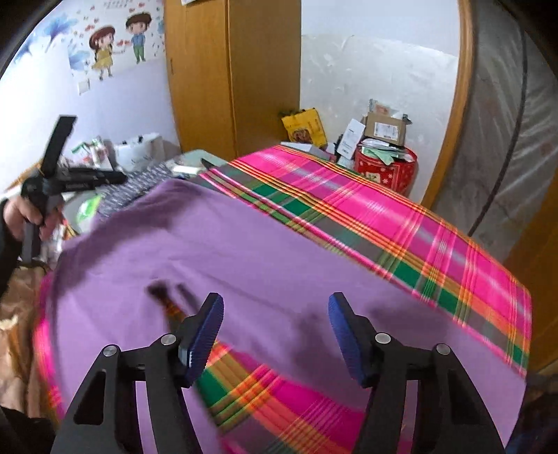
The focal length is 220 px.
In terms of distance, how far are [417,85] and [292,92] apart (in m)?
0.756

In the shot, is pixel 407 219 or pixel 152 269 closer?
pixel 152 269

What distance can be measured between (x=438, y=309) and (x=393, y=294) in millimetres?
73

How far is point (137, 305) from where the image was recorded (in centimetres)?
20.6

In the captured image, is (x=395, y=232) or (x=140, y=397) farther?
(x=395, y=232)

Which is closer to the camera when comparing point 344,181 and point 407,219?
point 407,219

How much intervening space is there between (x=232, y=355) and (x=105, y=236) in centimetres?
28.8

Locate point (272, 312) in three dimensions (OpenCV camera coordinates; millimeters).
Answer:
(-6, 74, 216)

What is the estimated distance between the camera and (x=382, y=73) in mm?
749

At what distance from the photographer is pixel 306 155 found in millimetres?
490

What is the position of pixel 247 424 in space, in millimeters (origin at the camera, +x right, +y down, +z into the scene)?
(-27, 162, 138)

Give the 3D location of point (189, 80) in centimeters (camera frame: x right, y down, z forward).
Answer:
(-47.0, -84.6, 83.5)

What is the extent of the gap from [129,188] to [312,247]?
534mm

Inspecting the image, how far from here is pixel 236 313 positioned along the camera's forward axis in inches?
8.43

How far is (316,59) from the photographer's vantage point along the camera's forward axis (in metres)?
0.929

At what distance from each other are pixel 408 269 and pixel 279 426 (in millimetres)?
247

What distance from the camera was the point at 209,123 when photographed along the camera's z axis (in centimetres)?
100.0

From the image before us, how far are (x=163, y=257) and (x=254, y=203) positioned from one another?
0.170m

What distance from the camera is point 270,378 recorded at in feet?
0.559

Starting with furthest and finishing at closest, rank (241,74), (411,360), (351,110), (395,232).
(351,110), (241,74), (395,232), (411,360)

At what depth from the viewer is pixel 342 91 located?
969mm

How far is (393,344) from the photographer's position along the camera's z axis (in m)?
0.068

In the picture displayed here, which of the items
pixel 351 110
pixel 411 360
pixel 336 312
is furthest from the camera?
pixel 351 110
